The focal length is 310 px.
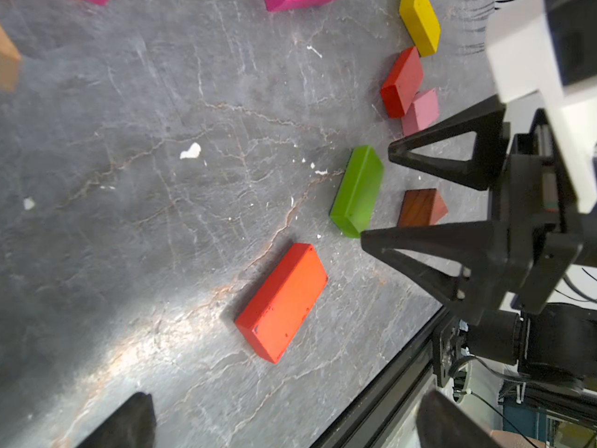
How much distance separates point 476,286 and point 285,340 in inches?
4.16

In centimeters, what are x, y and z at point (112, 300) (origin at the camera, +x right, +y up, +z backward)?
(-7.3, -2.8, -11.8)

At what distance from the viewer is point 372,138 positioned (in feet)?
0.881

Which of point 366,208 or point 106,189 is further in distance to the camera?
point 366,208

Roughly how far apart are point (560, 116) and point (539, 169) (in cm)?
4.5

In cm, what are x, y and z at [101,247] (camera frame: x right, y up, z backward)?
(-7.6, -0.9, -11.5)

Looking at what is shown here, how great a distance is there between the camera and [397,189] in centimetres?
30.5

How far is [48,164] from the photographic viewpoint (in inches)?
4.05

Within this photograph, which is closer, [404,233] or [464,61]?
[404,233]

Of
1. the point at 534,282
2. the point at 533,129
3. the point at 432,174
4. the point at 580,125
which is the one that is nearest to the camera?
the point at 580,125

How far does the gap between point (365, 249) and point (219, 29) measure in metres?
0.144

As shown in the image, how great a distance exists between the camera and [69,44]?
0.107m

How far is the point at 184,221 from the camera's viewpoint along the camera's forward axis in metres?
0.141

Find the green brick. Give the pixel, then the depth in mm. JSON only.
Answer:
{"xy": [357, 190], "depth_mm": 223}

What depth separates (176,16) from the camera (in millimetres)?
137

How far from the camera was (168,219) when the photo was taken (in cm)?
13.5

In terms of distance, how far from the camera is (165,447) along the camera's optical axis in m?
0.136

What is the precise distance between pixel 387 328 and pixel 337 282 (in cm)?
9.7
